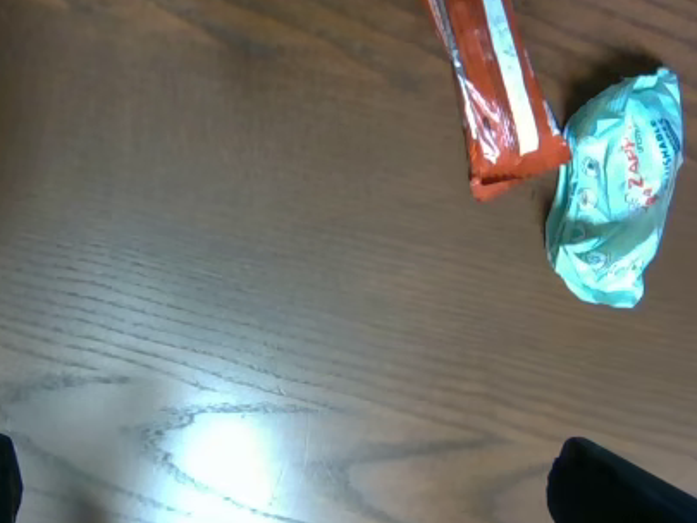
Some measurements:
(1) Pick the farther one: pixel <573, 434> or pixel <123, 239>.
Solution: Pixel <573, 434>.
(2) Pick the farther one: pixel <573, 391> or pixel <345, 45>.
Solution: Pixel <573, 391>.
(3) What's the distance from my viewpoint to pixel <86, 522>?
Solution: 0.313 metres.
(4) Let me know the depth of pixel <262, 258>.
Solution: 0.302 metres.
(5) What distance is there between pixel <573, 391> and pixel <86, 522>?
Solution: 0.304 metres.
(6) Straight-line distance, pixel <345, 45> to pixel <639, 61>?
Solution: 0.161 metres.
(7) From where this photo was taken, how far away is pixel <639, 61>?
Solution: 0.322 metres.
